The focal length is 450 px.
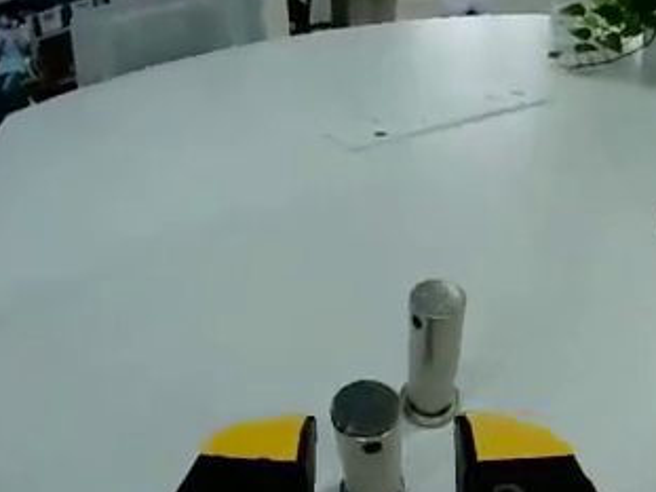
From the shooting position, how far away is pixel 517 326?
0.698ft

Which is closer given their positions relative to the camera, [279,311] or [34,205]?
[279,311]

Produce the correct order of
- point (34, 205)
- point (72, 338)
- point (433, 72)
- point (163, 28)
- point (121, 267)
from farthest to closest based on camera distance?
1. point (163, 28)
2. point (433, 72)
3. point (34, 205)
4. point (121, 267)
5. point (72, 338)

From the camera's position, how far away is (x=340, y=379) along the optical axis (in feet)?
0.655

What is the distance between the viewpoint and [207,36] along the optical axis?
850 millimetres

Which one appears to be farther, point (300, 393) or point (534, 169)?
point (534, 169)

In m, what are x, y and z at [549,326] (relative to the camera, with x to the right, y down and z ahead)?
(0.114, 0.043, 0.210)

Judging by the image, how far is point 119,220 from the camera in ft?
1.078

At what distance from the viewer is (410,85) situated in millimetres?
544

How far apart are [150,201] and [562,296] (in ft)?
1.019

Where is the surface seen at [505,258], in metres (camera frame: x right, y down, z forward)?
(0.108, 0.008, 0.257)

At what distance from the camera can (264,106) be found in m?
0.513

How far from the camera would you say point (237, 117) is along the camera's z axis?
493 mm

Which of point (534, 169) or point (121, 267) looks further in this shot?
point (534, 169)

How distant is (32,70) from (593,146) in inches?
172.57

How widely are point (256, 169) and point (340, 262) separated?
15.0 cm

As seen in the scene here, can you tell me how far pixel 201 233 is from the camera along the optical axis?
30.5 cm

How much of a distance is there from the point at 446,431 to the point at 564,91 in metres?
0.522

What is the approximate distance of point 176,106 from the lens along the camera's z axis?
0.556 meters

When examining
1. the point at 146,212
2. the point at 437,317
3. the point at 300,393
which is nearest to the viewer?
the point at 437,317

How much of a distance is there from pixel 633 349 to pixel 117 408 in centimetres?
26.0

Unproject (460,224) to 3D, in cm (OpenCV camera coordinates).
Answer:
(8.9, -1.4, 28.9)

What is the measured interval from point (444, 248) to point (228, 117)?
329 mm
